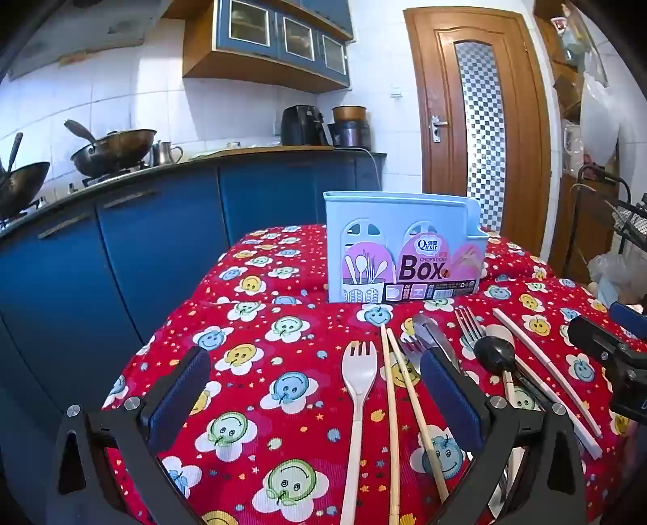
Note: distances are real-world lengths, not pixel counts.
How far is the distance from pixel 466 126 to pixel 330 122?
3.285ft

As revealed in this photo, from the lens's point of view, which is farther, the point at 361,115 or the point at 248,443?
the point at 361,115

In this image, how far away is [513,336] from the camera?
17.6 centimetres

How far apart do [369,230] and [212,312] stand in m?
0.185

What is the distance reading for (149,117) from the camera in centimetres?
77.0

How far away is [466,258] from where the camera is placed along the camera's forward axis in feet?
0.792

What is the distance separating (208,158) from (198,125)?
2.074 feet

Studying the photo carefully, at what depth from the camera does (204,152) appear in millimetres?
1065

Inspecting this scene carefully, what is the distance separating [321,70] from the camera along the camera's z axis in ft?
3.748

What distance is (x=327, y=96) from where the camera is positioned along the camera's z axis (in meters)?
1.547

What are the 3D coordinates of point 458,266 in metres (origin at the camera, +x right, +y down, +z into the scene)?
(0.155, -0.011, 0.245)

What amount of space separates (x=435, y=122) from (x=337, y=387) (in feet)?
5.379

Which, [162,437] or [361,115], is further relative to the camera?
[361,115]

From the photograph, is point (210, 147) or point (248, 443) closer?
point (248, 443)

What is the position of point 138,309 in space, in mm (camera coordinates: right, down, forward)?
(-492, 91, 550)

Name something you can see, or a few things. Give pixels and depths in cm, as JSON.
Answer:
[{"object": "wooden door", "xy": [477, 121], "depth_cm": 105.8}, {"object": "cream fork", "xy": [358, 380], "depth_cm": 16.2}, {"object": "red smiley tablecloth", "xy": [283, 323], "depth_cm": 23.7}, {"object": "black spoon", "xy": [495, 358], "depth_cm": 14.8}]

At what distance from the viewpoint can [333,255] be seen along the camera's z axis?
0.251m

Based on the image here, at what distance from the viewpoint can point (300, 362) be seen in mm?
188
